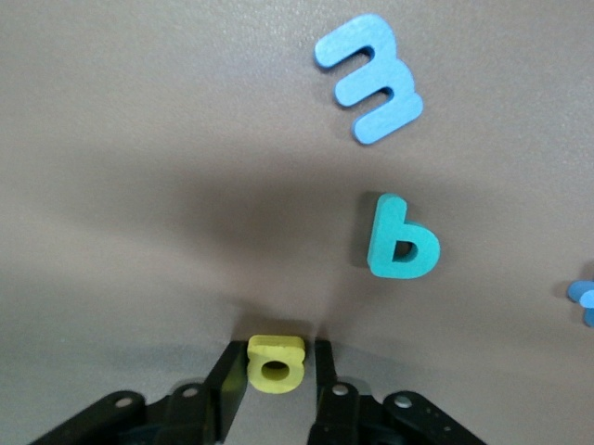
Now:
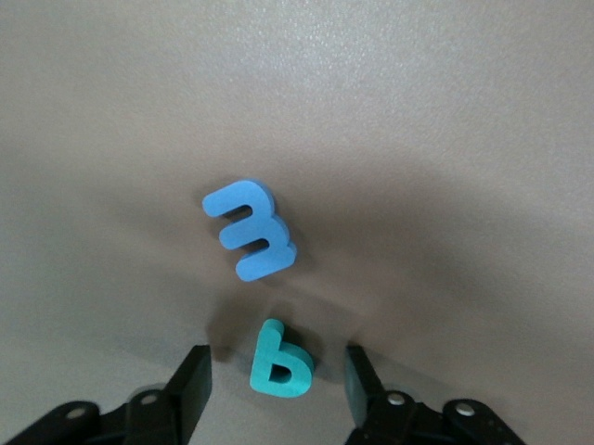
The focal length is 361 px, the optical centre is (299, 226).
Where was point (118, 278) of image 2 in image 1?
[204, 171]
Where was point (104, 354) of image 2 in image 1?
[191, 270]
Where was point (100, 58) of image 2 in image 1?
out of view
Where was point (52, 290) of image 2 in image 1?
[122, 200]
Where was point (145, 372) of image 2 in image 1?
[241, 284]
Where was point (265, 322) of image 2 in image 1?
[382, 197]
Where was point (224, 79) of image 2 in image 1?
out of view
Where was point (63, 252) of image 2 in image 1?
[133, 148]
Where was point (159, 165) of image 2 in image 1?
[250, 15]
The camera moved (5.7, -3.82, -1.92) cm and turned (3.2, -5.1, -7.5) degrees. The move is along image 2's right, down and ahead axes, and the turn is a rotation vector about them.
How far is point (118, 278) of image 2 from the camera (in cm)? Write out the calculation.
Same point in image 1: (204, 171)
Lens distortion: small
With the camera's turn undone = (204, 171) rotated by (-3.2, 5.1, 7.5) degrees = (245, 183)
Shift in x = 245 - 118 = 127 px
Pixels from centre = 245 - 299 = -54 px
Depth = (focal length * move right - pixels from centre * move ahead) / shift = (361 * 5.7 - (-54) * (-1.92)) / 127 = (2057.7 - 103.68) / 127 = 1954.02 / 127 = 15.4 cm
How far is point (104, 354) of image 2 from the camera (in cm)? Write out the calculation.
Same point in image 1: (191, 270)
Lens distortion: small
With the camera's turn undone = (191, 270) rotated by (-3.2, 5.1, 7.5) degrees = (218, 277)
Shift in x = 218 - 104 = 114 px
Pixels from centre = 218 - 299 = -81 px
Depth = (focal length * move right - pixels from centre * move ahead) / shift = (361 * 5.7 - (-81) * (-1.92)) / 114 = (2057.7 - 155.52) / 114 = 1902.18 / 114 = 16.7 cm
